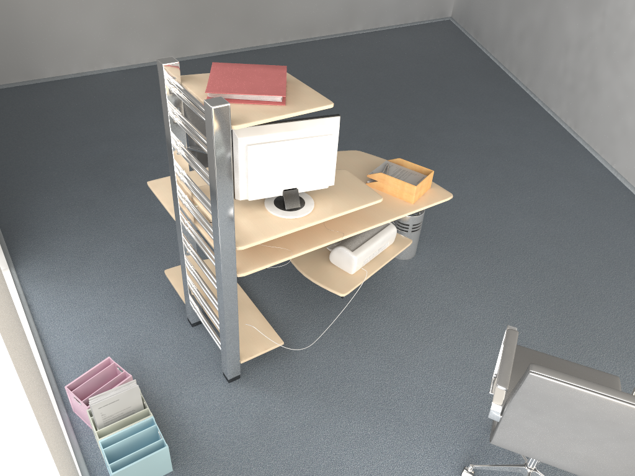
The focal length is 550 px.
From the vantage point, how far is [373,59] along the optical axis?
705cm

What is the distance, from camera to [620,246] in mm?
4112

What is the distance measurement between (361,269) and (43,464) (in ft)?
9.15

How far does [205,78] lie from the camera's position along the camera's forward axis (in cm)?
241

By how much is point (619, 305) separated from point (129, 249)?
327cm

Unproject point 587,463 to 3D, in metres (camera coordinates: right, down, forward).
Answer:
(0.99, 0.83, 2.02)

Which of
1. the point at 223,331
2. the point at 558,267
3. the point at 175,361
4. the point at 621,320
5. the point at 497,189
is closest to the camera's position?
the point at 223,331

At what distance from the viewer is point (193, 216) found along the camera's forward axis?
278cm

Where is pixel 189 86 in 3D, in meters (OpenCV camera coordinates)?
(-0.54, -0.64, 2.33)

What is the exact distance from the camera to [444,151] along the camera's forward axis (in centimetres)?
516

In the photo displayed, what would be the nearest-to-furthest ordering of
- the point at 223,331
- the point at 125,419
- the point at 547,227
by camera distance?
the point at 125,419
the point at 223,331
the point at 547,227

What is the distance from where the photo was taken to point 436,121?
5.67 m

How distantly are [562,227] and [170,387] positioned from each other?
10.3 ft

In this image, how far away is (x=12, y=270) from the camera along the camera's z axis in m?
3.47

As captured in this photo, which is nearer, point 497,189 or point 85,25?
point 497,189

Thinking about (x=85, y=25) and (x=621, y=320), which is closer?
(x=621, y=320)

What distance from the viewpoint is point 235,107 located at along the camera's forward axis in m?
2.19

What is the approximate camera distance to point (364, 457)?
8.61ft

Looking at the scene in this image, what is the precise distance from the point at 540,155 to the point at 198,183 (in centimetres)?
352

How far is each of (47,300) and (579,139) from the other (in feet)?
16.3

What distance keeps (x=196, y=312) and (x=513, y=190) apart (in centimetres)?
292

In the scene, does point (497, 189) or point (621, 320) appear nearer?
point (621, 320)

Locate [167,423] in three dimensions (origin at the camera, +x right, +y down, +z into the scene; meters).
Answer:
(-0.74, 0.91, 2.70)
